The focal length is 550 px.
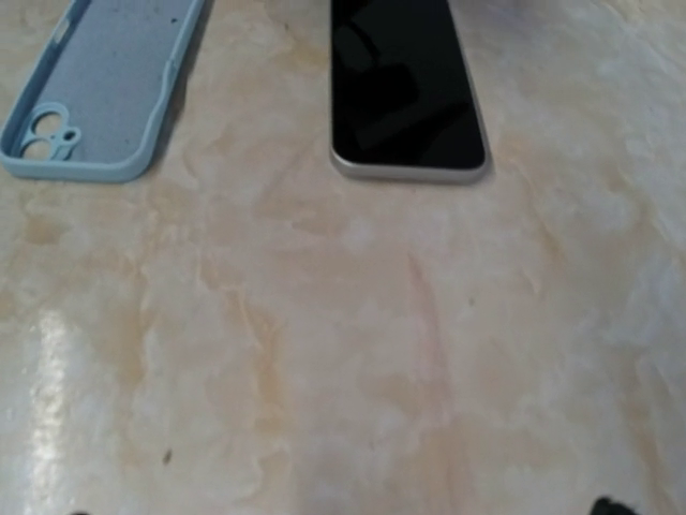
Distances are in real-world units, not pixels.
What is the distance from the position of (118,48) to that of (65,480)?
21.9cm

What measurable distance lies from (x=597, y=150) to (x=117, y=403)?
0.249 metres

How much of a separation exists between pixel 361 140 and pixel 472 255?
0.072m

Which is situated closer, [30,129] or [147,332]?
[147,332]

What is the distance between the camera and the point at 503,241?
229 mm

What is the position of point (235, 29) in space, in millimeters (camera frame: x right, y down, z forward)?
(-57, -128, 291)

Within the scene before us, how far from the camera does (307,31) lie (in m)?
0.292

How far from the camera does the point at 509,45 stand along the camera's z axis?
0.979 ft

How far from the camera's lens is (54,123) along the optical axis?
24.6cm

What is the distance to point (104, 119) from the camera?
248mm

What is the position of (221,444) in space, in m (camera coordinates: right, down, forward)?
(-0.040, 0.064, 0.180)

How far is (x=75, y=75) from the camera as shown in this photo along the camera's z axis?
10.33 inches

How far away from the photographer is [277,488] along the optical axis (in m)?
0.173

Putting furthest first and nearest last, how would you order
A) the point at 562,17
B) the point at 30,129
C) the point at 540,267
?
1. the point at 562,17
2. the point at 30,129
3. the point at 540,267

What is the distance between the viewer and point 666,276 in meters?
0.225

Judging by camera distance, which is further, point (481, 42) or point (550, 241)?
point (481, 42)

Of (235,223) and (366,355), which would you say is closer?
(366,355)

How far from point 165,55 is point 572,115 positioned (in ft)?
0.717

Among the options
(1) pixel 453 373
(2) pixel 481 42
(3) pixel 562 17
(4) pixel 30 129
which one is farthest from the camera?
(3) pixel 562 17

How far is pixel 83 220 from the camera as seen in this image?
222 millimetres

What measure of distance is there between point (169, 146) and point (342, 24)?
0.119 metres

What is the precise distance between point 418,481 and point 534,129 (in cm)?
18.1

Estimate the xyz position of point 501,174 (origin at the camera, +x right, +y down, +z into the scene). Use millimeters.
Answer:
(76, -39, 248)
